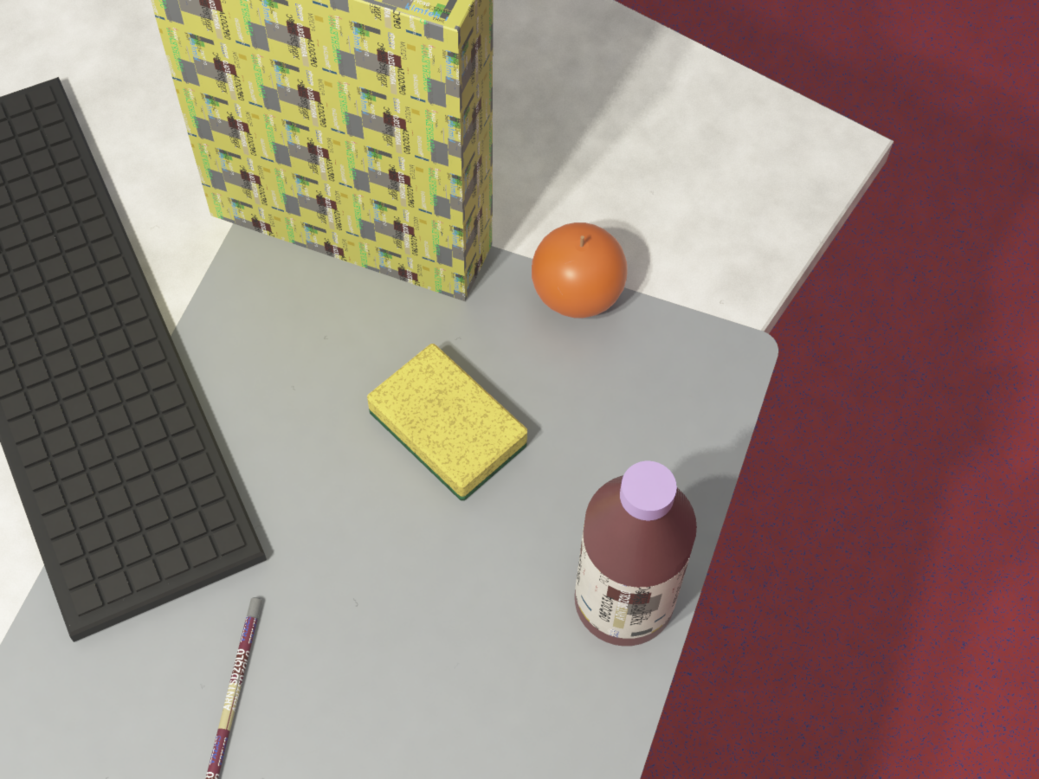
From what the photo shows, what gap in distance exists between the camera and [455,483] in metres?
0.993

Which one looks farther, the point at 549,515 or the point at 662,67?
the point at 662,67

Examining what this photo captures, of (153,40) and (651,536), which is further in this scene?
(153,40)

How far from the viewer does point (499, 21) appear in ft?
3.976

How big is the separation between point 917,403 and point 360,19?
1.339 m

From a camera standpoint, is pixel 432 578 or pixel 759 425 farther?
pixel 759 425

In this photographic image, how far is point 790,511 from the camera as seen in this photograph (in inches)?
76.62

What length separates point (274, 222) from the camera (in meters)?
1.090

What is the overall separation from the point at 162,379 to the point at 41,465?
0.319ft

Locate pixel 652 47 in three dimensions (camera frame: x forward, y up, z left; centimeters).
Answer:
(120.2, 27.1, -10.5)

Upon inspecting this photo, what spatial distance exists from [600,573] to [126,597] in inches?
12.07

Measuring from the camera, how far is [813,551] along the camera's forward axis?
6.299ft

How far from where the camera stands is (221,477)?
1.001m

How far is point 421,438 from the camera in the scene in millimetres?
1005

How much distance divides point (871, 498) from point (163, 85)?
3.716ft

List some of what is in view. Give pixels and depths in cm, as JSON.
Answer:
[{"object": "sponge", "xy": [448, 421], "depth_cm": 101.2}]

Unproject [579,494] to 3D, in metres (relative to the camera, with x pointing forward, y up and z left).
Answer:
(1.015, -0.070, -0.040)

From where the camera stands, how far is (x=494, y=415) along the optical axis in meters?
1.014
